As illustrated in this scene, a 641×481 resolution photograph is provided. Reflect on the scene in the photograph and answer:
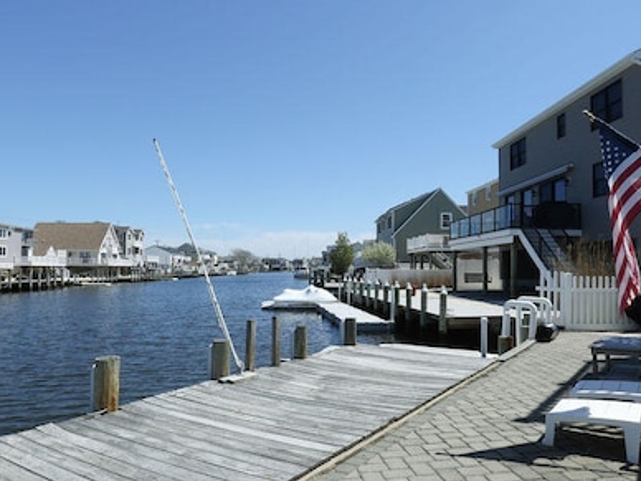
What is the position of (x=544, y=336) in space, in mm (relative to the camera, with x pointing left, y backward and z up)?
(-5418, -12650, -2323)

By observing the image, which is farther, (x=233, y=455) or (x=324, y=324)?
(x=324, y=324)

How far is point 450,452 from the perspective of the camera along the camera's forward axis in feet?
17.1

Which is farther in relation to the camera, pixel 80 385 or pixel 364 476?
pixel 80 385

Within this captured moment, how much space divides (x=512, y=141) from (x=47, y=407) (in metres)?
27.2

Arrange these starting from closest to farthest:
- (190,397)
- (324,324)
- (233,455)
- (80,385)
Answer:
(233,455) → (190,397) → (80,385) → (324,324)

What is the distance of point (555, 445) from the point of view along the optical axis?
529 cm

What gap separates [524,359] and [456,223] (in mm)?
20287

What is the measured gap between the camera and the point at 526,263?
28903mm

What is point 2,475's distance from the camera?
4.75 metres

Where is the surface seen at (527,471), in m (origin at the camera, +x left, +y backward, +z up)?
(-1.85, -4.61, -2.06)

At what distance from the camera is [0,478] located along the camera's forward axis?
15.3ft

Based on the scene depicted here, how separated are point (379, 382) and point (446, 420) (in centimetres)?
227

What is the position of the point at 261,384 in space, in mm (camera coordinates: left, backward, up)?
(922, -8454, -2294)

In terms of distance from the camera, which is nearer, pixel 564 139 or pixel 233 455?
pixel 233 455

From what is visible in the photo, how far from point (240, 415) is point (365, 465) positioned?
2.28 metres

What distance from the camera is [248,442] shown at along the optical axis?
571 cm

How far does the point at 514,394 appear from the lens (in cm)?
755

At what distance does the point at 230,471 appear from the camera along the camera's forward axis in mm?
4851

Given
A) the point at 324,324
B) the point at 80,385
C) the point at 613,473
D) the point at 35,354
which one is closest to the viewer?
the point at 613,473

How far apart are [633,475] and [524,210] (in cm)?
2081

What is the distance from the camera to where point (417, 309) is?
2227 centimetres

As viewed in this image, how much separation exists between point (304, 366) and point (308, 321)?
831 inches
